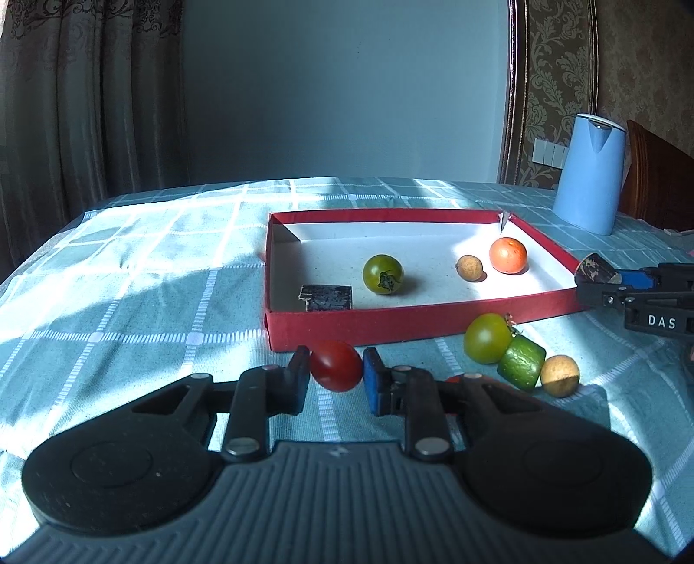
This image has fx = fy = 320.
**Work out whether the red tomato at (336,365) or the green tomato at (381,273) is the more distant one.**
The green tomato

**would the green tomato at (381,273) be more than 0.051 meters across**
Nope

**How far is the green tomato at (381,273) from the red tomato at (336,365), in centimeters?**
About 13.1 centimeters

